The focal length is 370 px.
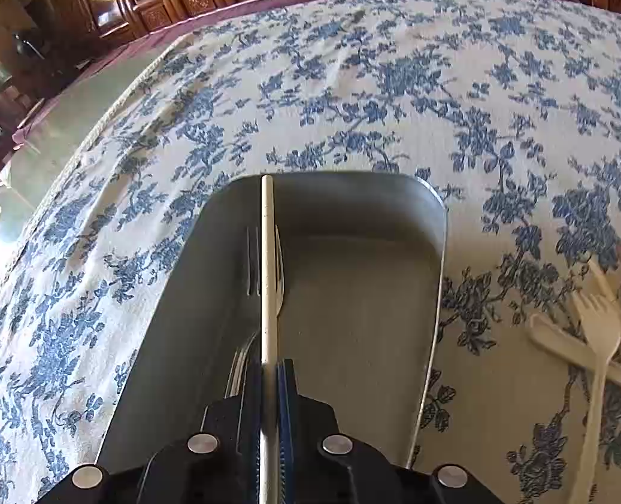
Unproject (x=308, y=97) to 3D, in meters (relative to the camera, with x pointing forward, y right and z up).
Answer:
(0.324, 0.001, 0.144)

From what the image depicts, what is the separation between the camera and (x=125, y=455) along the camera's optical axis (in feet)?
0.431

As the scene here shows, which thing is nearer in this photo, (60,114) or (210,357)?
(210,357)

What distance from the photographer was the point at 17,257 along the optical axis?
33.8 cm

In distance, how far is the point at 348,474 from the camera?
6.8 centimetres

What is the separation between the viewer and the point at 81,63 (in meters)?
1.359

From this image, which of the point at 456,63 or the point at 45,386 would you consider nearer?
the point at 45,386

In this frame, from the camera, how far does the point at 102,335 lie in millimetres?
230

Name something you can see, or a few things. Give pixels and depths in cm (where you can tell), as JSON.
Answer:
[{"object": "blue floral tablecloth", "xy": [391, 75], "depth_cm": 31.6}, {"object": "pale chopstick", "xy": [266, 261]}, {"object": "metal tray", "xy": [367, 309], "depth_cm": 18.9}]

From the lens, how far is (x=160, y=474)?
6.1cm

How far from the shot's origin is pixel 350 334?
183 mm

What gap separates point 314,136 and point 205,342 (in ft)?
0.597

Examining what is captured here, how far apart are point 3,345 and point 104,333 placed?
0.157 m

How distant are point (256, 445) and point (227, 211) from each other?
0.142 metres

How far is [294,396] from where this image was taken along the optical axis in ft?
0.319

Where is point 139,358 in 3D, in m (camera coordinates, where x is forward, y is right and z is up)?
(0.145, -0.075, -0.046)

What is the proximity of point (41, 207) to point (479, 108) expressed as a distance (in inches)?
19.69

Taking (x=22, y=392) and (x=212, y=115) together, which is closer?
(x=22, y=392)
